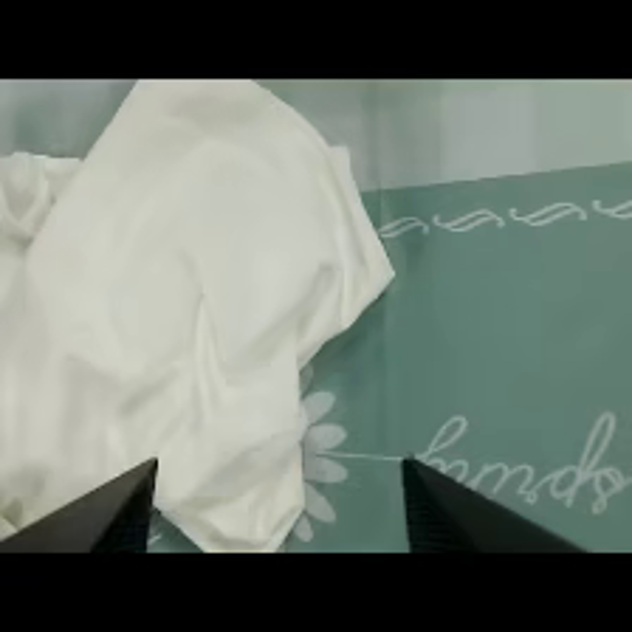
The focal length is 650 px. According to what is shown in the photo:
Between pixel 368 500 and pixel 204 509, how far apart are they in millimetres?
88

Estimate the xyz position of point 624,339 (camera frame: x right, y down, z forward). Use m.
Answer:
(0.158, -0.005, 0.293)

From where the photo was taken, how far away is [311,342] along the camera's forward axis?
0.33 meters

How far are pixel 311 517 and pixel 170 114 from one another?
0.776 feet

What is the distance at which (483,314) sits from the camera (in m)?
0.32

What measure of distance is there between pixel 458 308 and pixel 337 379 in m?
0.07

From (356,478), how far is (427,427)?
1.93 inches

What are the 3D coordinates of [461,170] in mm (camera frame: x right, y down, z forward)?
(93, -90, 322)

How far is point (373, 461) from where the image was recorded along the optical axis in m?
0.35

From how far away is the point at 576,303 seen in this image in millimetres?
301

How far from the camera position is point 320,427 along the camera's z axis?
1.181 feet

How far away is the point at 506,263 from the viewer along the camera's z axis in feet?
1.03

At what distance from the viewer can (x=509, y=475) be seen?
31.7 cm

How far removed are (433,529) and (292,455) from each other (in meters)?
0.18

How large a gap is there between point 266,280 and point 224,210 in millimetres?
46

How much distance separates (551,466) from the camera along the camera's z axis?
1.011 ft

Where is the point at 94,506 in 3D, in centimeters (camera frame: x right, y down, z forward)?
(-4.3, 3.7, 15.5)

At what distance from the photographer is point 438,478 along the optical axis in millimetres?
178
